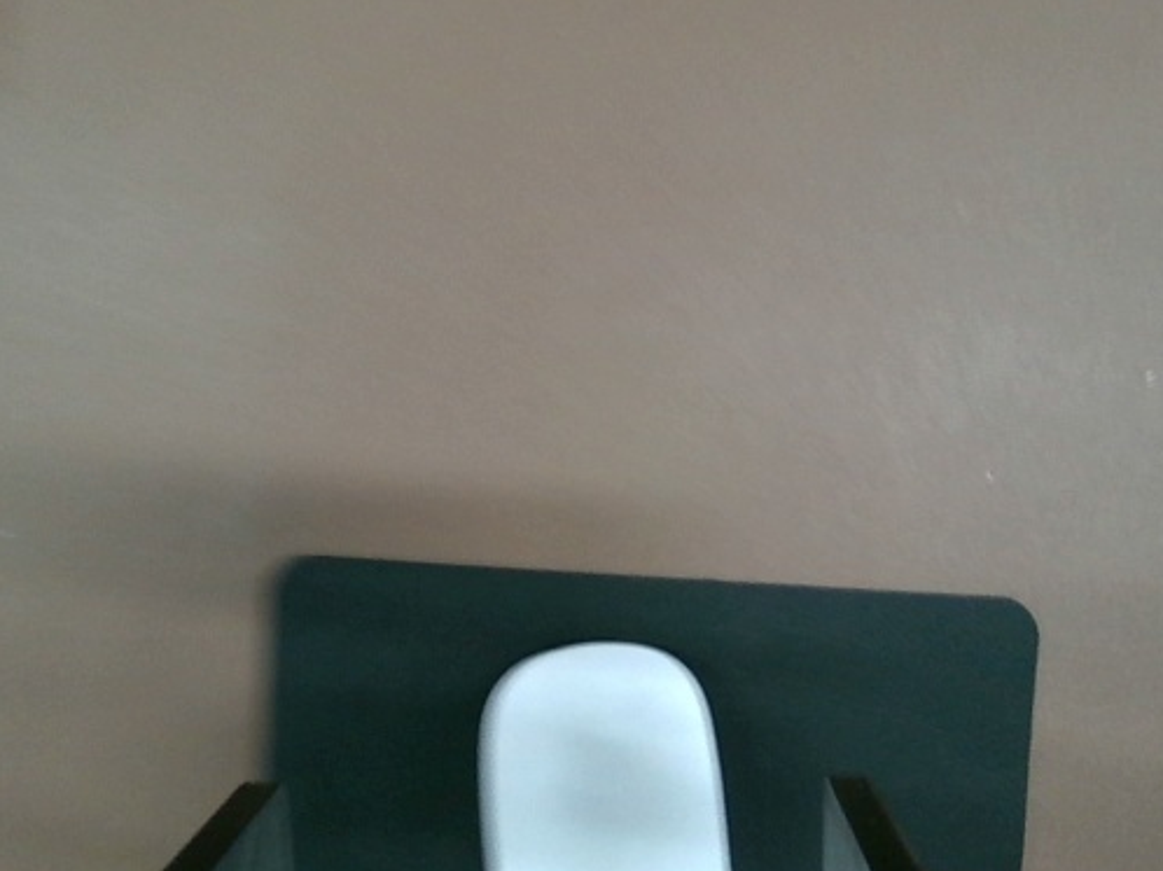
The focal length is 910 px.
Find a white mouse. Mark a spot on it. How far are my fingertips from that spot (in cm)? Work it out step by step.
Where the fingertips would meet: at (562, 795), depth ≈ 16.4 cm
White mouse: at (608, 820), depth ≈ 22.0 cm
Ahead = object depth - fingertip depth = 22.0 - 16.4 = 5.6 cm
Right of the fingertips ≈ 0.8 cm
Down from the fingertips ≈ 2.7 cm
Straight-line distance = √(ahead² + right² + down²) = √(5.6² + 0.8² + 2.7²) = 6.3 cm
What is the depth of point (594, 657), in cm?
22.4
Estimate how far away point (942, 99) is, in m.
0.226
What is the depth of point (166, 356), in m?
0.233
